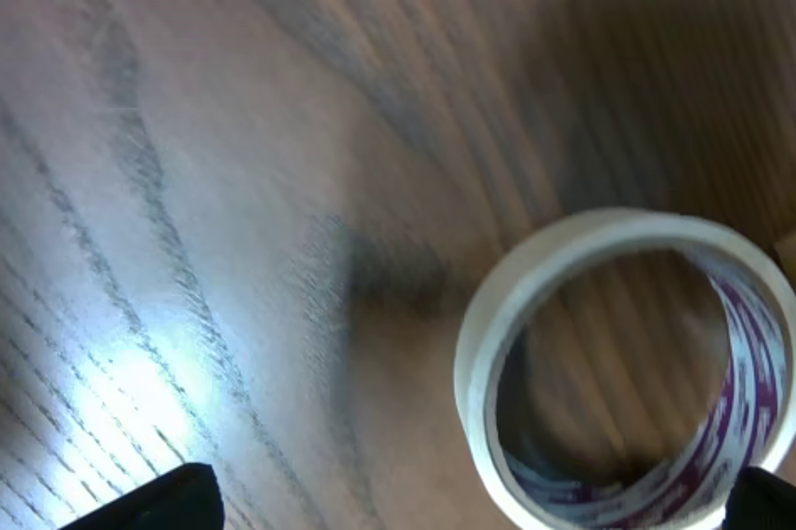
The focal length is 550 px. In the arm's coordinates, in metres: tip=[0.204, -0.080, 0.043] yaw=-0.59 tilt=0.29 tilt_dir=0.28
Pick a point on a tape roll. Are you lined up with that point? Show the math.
Tape roll: pixel (601, 522)
Going straight down, the gripper lands at: (426, 377)
Offset right in the picture ~ 0.044 m
Offset up in the picture ~ -0.037 m
Picture right, in the arm's axes = (cos(yaw), sin(yaw)) = (cos(-0.59), sin(-0.59)) = (0.831, -0.556)
Picture up, in the arm's axes = (-sin(yaw), cos(yaw)) = (0.556, 0.831)
Move = offset right * picture right + offset up * picture up = 0.044 * (0.831, -0.556) + (-0.037) * (0.556, 0.831) = (0.016, -0.055) m
New position = tip + move = (0.204, -0.080) + (0.016, -0.055) = (0.220, -0.135) m
Distance to move = sqrt(0.016**2 + (-0.055)**2) = 0.057 m
Lined up (within 0.02 m)? 0.057 >= 0.02, so no
